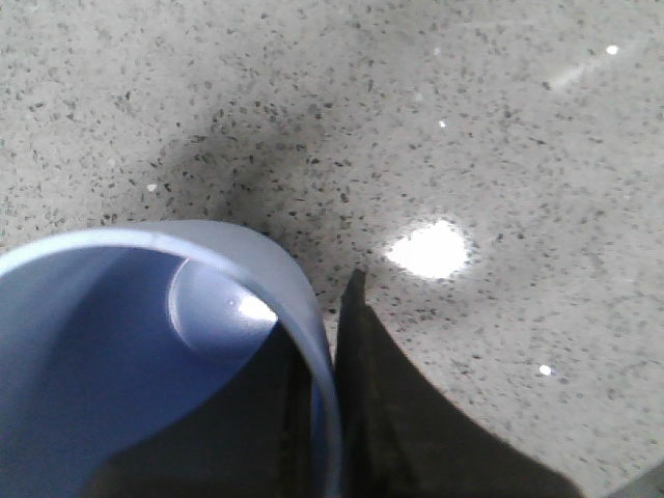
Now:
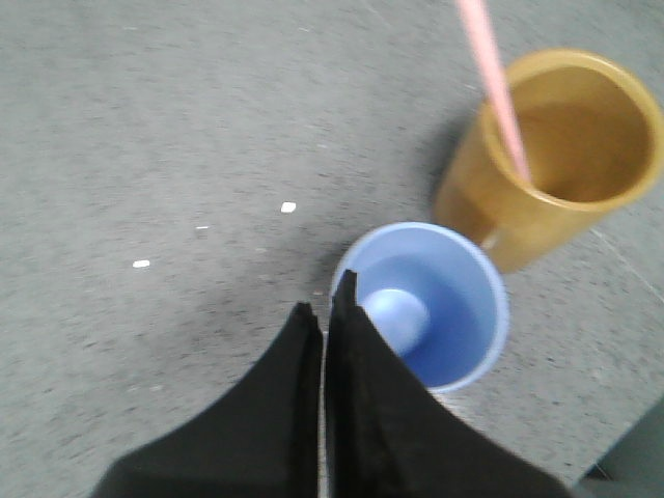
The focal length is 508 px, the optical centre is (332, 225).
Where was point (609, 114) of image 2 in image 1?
out of view
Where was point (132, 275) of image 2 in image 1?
out of view
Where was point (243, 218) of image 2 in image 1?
out of view
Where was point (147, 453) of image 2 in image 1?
on the gripper
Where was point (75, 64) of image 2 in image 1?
out of view
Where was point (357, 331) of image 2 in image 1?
on the gripper
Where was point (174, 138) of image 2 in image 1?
out of view
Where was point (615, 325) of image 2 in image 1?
out of view
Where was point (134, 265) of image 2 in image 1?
out of view
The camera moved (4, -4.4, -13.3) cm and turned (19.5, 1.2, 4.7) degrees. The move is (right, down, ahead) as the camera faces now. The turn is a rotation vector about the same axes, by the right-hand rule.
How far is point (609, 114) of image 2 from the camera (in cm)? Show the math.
Same point in image 1: out of view, so can't triangulate
Estimated depth ≈ 24.8 cm
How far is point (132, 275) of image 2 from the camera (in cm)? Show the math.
Same point in image 1: out of view, so can't triangulate
Estimated depth ≈ 34.3 cm
